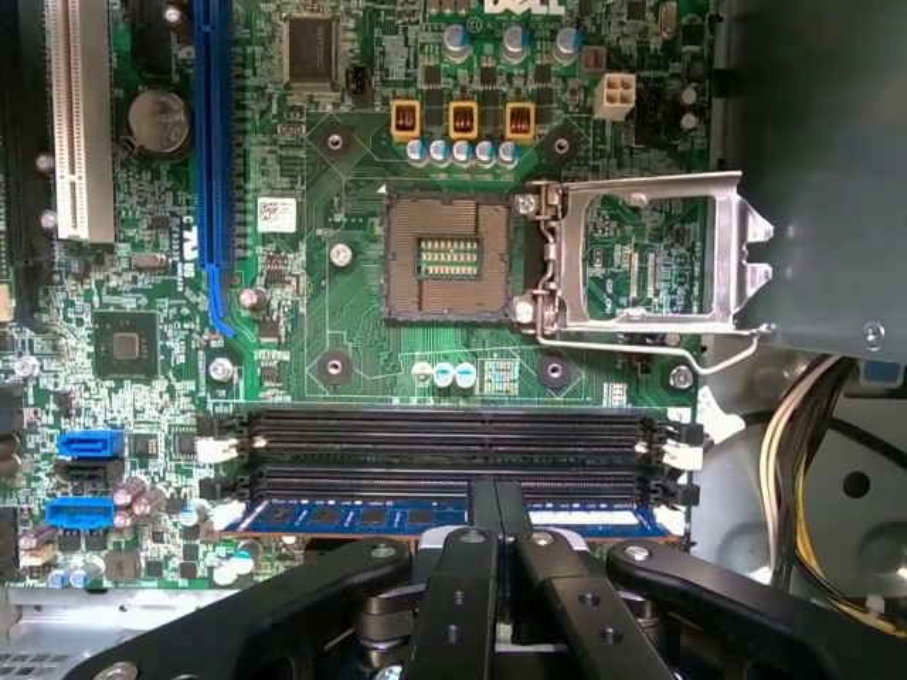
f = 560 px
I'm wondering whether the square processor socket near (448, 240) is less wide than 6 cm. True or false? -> true
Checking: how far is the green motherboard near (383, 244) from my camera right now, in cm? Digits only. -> 18.8
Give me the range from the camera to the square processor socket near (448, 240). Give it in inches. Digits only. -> 7.4
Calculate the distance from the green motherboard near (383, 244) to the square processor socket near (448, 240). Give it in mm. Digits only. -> 22
